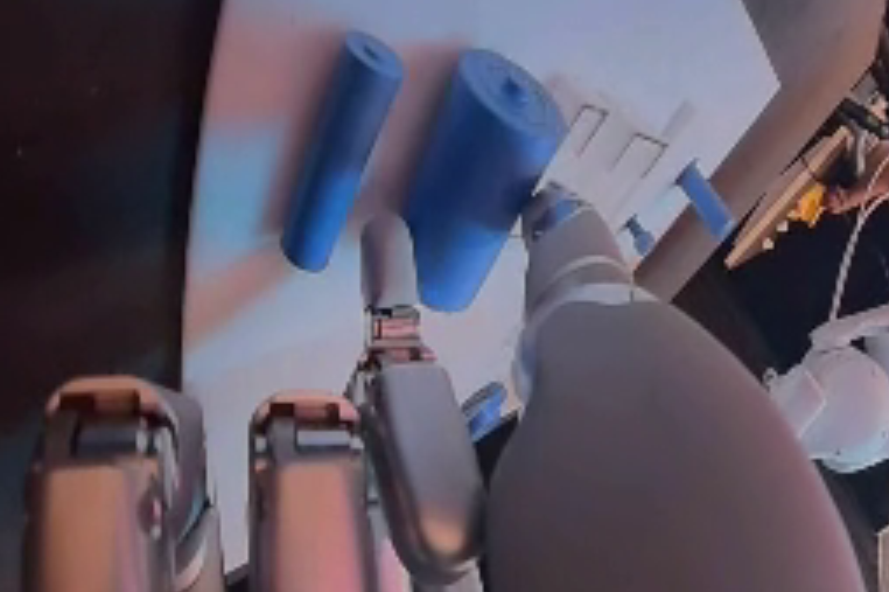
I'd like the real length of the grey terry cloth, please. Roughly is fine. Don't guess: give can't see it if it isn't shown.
can't see it

